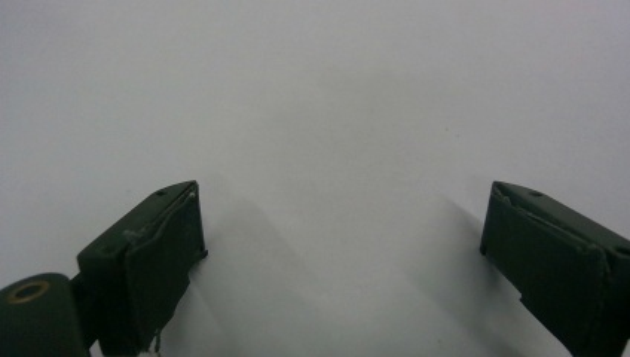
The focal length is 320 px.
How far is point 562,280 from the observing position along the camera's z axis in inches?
2.41

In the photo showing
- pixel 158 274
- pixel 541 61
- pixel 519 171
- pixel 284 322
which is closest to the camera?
pixel 158 274

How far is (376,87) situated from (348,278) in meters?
0.08

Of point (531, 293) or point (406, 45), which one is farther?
point (406, 45)

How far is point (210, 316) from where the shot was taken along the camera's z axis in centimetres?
9.2

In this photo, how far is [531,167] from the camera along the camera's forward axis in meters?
0.12

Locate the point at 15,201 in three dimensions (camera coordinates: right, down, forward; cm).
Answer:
(-10.2, 0.8, 10.9)

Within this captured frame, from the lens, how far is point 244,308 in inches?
3.67

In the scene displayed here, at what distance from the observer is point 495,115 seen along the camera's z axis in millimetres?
127

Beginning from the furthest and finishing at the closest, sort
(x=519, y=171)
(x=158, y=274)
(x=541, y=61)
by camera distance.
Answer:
(x=541, y=61)
(x=519, y=171)
(x=158, y=274)

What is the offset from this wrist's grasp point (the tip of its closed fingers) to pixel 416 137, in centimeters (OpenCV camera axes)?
(3.0, -2.2, 0.9)

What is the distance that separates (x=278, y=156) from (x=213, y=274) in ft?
0.15

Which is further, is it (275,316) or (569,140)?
(569,140)

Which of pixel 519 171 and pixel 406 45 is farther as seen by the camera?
pixel 406 45

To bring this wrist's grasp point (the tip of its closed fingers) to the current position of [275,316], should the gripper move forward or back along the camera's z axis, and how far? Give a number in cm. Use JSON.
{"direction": "back", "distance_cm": 2.0}

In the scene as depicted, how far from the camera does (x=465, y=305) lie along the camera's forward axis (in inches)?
3.68

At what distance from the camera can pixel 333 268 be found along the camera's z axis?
0.324 ft

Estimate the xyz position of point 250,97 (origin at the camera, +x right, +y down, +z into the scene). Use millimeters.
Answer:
(-26, -33, 131)

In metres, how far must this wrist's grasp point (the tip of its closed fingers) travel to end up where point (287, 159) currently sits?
0.02

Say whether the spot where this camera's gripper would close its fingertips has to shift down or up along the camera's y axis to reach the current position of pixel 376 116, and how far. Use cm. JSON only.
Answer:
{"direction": "up", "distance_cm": 3.1}

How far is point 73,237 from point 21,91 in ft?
0.25

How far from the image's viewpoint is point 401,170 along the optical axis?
0.12m

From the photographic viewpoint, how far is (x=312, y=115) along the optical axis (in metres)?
0.13

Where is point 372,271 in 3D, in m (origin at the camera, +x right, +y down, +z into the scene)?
(0.018, 0.028, 0.098)

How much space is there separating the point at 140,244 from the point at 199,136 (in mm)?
68

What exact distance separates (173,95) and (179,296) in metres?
0.09
